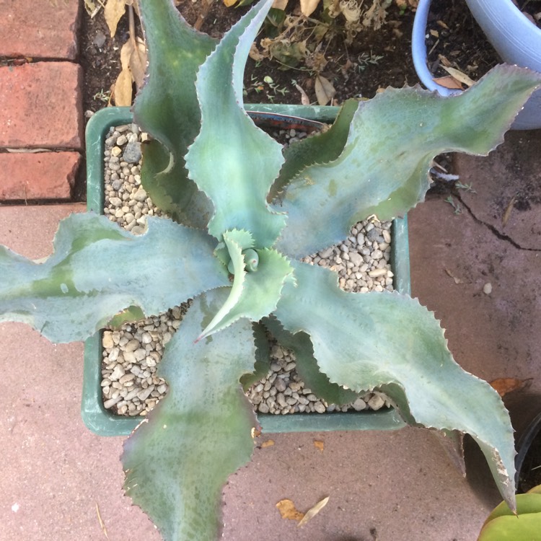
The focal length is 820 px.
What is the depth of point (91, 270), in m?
0.64
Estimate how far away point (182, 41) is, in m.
0.65
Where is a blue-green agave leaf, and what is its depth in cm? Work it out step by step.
Position in the image: (398, 362)
Endpoints: (288, 284), (513, 449)
Span in the image = √((513 - 288)² + (449 - 284)²) = 279 px
Actual span ≈ 22.4 cm
Depth = focal length × actual span / span in the image = 820 × 22.4 / 279 = 65.8 cm
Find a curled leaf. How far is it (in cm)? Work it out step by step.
Position in the image: (314, 511)
Endpoints: (297, 526), (329, 496)
Span in the image = √((329 - 297)² + (526 - 496)²) = 44 px
Actual span ≈ 5.2 cm
Depth = focal length × actual span / span in the image = 820 × 5.2 / 44 = 96.9 cm
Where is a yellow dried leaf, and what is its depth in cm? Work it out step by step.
Position in the image: (138, 62)
Endpoints: (138, 37), (138, 88)
Span in the image = 88 - 37 = 51 px
Actual span ≈ 5.6 cm
Depth = focal length × actual span / span in the image = 820 × 5.6 / 51 = 90.0 cm
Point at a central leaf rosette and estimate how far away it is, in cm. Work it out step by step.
Position in the image: (248, 280)
Endpoints: (226, 326), (252, 236)
Span in the image = √((252 - 226)² + (326 - 236)²) = 94 px
Actual span ≈ 7.2 cm
Depth = focal length × actual span / span in the image = 820 × 7.2 / 94 = 62.8 cm
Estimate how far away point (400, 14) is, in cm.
93.3
